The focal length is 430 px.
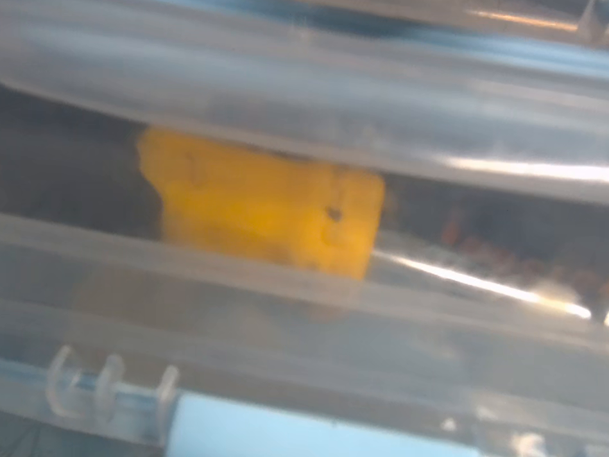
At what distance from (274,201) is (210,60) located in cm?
2.2

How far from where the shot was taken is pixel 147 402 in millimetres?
71

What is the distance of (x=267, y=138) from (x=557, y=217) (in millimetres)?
46

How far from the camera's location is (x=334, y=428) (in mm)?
64

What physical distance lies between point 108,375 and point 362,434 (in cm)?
4.3

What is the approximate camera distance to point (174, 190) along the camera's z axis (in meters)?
0.073

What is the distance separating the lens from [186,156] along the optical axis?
0.071 m

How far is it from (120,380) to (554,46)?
0.292 feet

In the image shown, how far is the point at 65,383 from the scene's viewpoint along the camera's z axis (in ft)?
0.232

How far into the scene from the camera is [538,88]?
0.068 metres

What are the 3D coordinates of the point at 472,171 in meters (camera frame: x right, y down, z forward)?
(0.025, -0.007, 0.066)

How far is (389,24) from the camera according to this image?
74 mm

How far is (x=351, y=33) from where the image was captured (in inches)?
2.82

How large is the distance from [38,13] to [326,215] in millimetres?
51

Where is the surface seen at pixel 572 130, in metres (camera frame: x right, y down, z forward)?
(0.038, -0.013, 0.066)

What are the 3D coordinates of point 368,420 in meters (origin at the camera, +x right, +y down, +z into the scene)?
(0.010, 0.029, 0.068)

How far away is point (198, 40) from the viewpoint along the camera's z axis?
0.218 feet

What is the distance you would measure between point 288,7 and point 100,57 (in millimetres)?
31
